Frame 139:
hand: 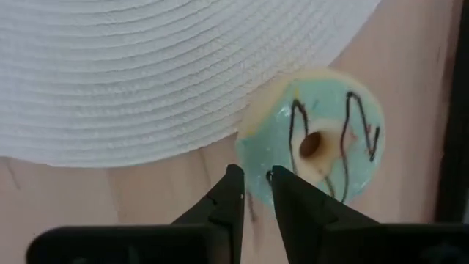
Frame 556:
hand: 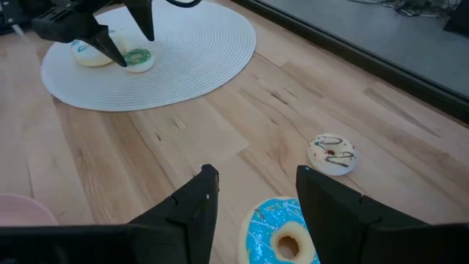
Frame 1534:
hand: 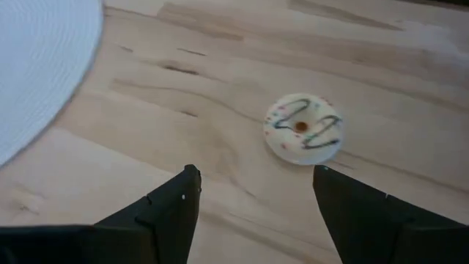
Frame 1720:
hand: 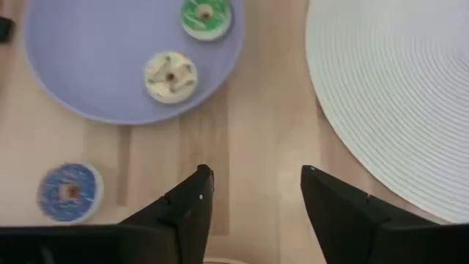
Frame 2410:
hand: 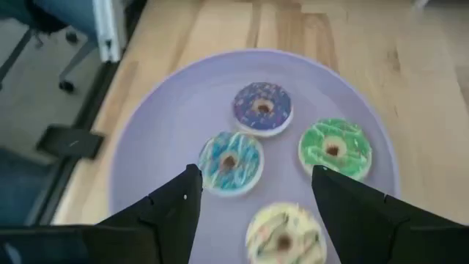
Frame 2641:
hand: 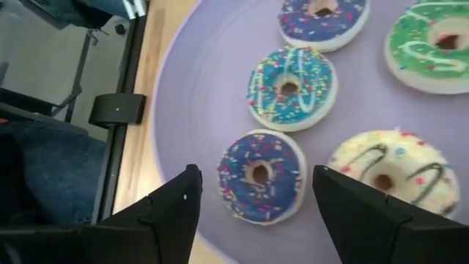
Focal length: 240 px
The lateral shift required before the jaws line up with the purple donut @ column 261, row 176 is 0.2 centimetres right.
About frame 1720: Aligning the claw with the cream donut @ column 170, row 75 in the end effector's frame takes 6.9 centimetres left and 3.0 centimetres up.
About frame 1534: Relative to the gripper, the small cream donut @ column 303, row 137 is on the right.
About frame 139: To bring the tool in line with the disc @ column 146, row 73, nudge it left.
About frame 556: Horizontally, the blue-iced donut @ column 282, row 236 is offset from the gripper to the right.
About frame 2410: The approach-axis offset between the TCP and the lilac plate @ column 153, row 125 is 8.1 centimetres.
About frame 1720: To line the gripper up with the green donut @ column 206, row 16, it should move 4.0 centimetres left and 8.1 centimetres up.
